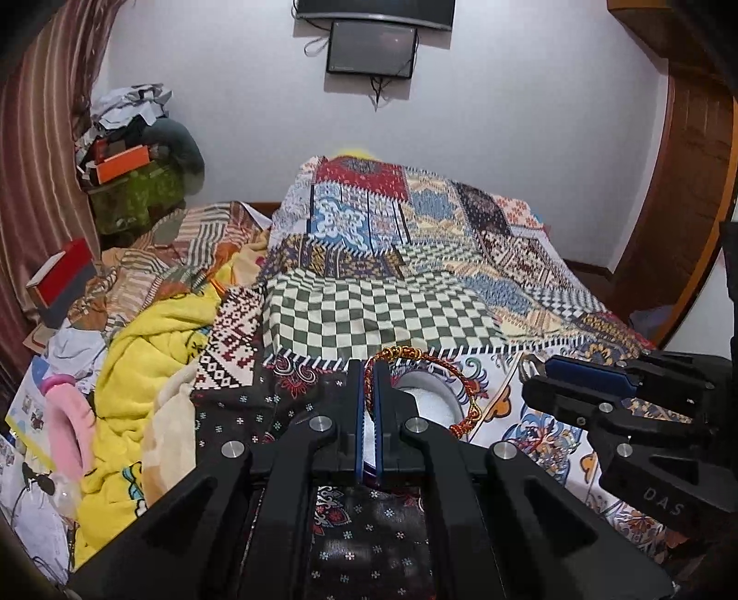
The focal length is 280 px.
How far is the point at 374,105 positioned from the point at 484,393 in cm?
139.3

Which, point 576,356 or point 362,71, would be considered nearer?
point 576,356

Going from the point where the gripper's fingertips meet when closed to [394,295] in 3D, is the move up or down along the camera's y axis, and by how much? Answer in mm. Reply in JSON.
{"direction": "up", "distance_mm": 37}

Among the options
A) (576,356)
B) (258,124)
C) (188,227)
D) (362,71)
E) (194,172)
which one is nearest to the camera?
(576,356)

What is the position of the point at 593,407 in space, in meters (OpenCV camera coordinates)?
(0.097, 0.048, 0.088)

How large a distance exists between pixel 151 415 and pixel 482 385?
0.344 m

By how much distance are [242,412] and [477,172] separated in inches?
62.62

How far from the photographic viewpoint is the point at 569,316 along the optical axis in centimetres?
38.2

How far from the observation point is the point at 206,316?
0.364m

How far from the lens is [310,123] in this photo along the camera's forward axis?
1.214 meters

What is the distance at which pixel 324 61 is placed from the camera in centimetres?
100.4

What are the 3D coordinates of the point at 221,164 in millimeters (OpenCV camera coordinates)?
(-829, -743, 1300)

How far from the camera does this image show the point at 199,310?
0.363m

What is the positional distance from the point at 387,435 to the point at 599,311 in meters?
0.600

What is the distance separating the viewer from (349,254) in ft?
1.711

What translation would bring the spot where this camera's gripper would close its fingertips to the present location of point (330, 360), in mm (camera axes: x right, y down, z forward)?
(-38, 25, 132)

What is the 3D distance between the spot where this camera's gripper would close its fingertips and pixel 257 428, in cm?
13.4

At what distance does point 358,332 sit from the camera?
28.5 centimetres

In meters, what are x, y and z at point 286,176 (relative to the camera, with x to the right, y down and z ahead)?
(-0.456, -0.657, 1.394)

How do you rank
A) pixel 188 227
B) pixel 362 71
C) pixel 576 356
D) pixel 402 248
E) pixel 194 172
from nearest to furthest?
pixel 576 356, pixel 402 248, pixel 188 227, pixel 362 71, pixel 194 172

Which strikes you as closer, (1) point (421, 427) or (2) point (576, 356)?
(1) point (421, 427)

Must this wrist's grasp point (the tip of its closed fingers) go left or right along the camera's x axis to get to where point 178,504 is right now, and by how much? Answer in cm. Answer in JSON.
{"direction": "left", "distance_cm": 4.4}

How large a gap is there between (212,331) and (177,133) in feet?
4.485

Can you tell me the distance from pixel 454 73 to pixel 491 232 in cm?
102.2

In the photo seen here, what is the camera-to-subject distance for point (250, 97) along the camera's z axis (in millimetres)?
1084

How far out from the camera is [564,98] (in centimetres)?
103.3

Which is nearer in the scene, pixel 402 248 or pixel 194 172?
pixel 402 248
